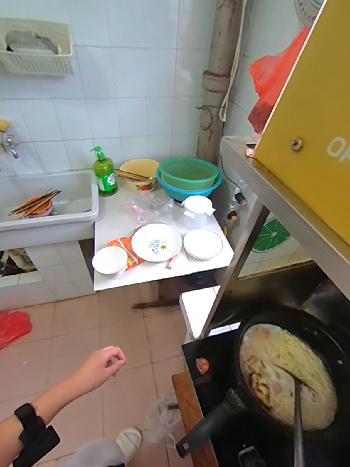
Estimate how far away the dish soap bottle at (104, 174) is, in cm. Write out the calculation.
Edges: (98, 145), (109, 196)
True span ≈ 28.2 cm
Span in pixels = √((109 − 98)² + (196 − 145)²) = 52 px
Focal length ≈ 230 px
Depth = focal length × true span ÷ span in pixels = 230 × 28.2 ÷ 52 = 124.7 cm
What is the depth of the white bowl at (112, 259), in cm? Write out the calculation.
Edges: (92, 260), (127, 260)
True span ≈ 14.5 cm
Span in pixels = 127 − 92 = 35 px
Depth = focal length × true span ÷ span in pixels = 230 × 14.5 ÷ 35 = 95.3 cm
